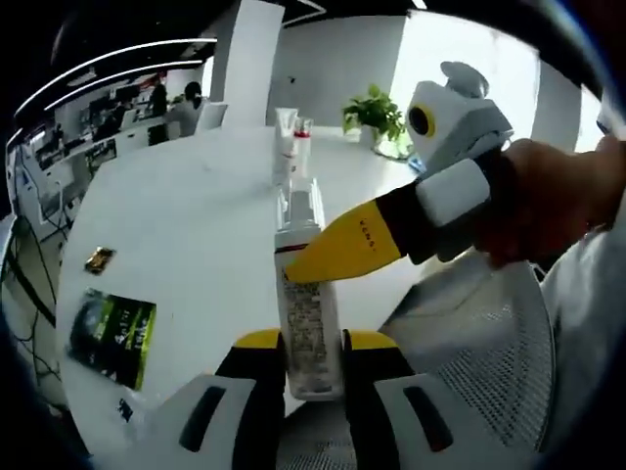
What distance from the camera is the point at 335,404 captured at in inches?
5.85

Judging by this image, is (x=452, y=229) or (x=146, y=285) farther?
(x=146, y=285)

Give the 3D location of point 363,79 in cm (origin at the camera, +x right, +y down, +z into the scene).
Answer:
(61.8, -205.5, 214.1)

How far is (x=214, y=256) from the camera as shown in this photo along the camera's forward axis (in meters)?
0.27

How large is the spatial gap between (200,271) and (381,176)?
632mm

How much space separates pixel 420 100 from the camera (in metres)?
0.11

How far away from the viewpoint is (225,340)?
18.4 centimetres

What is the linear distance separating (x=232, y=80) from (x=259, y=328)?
295.8 cm

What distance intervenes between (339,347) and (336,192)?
443 millimetres

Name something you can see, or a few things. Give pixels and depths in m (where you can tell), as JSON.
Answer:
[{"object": "small gold packet", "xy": [98, 259]}, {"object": "potted plant", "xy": [377, 108], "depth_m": 0.937}]

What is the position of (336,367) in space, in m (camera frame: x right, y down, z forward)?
(0.009, 0.062, 0.083)

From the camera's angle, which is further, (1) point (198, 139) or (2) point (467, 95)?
(1) point (198, 139)

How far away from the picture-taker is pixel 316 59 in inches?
90.84

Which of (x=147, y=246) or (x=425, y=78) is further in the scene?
(x=425, y=78)

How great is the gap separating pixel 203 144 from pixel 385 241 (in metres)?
0.93

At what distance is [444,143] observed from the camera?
103 millimetres

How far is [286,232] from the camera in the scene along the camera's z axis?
0.10 m

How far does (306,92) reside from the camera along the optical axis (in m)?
2.68
